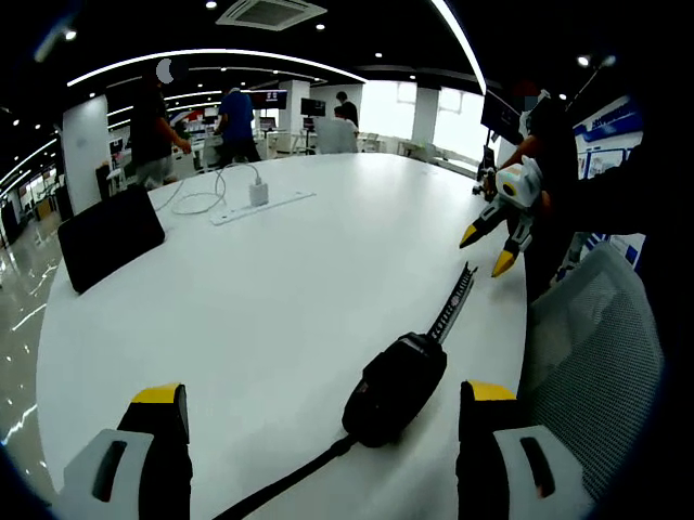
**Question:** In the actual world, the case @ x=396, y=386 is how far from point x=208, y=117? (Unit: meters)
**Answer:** 7.501 m

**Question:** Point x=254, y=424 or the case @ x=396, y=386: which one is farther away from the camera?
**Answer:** point x=254, y=424

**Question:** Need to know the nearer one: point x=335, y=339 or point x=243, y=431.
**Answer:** point x=243, y=431

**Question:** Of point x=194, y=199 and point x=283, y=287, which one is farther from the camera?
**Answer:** point x=194, y=199

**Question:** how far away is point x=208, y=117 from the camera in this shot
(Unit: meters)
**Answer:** 4.803 m

